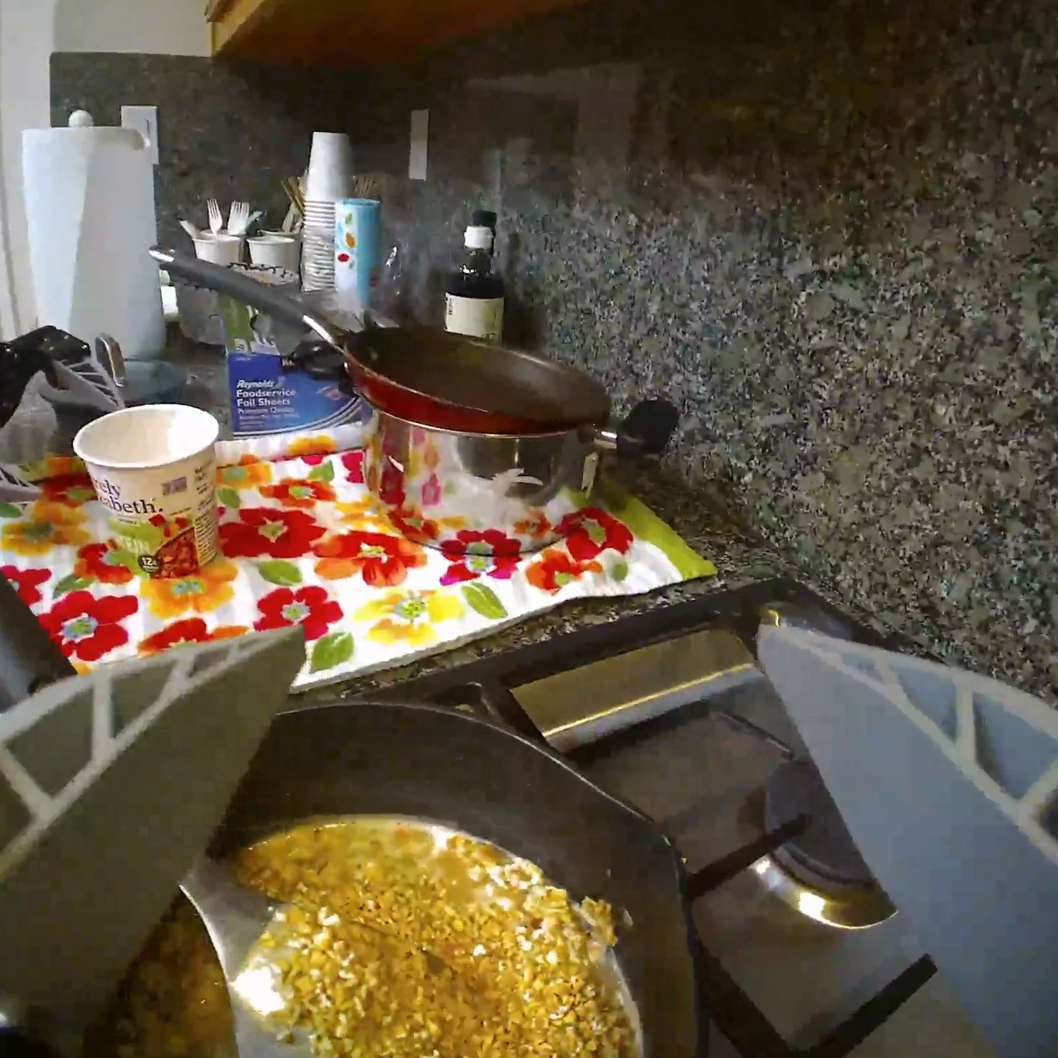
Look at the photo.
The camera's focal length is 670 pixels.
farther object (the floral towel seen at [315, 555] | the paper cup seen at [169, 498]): floral towel
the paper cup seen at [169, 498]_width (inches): 2.8
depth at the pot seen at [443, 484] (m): 0.466
